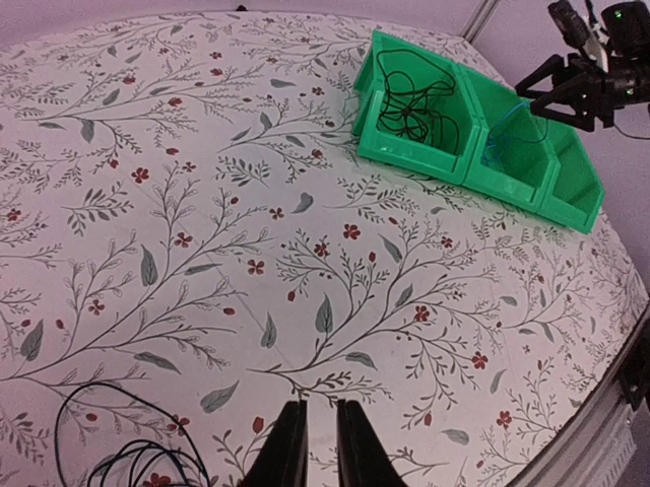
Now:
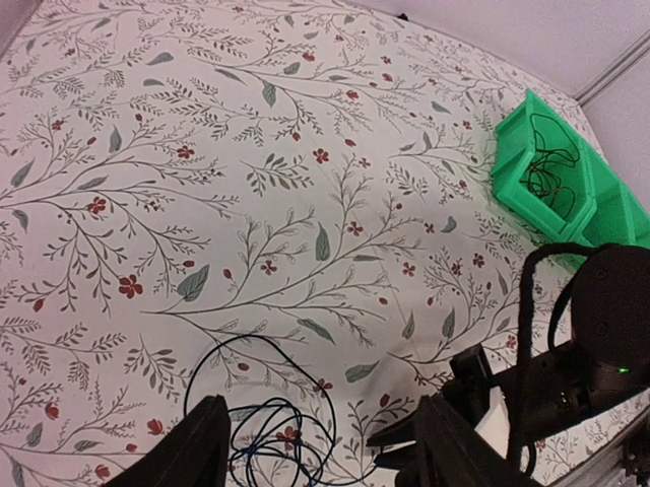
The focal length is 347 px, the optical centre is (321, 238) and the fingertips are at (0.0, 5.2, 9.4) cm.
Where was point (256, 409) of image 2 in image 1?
[113, 460]
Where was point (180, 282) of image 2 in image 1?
[21, 343]
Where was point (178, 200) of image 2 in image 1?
[11, 263]
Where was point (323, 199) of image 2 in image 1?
[145, 219]
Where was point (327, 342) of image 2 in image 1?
[171, 373]
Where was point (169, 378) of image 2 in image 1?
[31, 442]
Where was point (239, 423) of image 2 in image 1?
[101, 477]
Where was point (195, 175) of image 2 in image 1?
[23, 234]
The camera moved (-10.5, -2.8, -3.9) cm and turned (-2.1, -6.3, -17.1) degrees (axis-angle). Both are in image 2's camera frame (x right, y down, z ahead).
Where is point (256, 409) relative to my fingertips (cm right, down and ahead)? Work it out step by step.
Match in image 1: (113, 460)
Lens distortion: too large to triangulate
Estimated depth: about 22.7 cm
Right of the camera: about -4.7 cm
Down from the camera: about 12.4 cm
Offset = (right, down, depth) - fingertips = (-4.7, 12.4, 22.7) - (0.0, 5.2, 9.4) = (-4.7, 7.2, 13.3) cm
Is that point where the fingertips would close? no
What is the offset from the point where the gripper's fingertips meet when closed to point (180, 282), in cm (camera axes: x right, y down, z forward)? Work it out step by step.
Match in image 1: (21, 343)
Lens distortion: too large to triangulate
Estimated depth: about 24.5 cm
Right of the camera: about -10.7 cm
Down from the camera: about 3.3 cm
Offset = (right, down, depth) - fingertips = (-10.7, 3.3, 24.5) - (0.0, 5.2, 9.4) = (-10.7, -1.9, 15.1) cm
Is that point where the fingertips would close? no
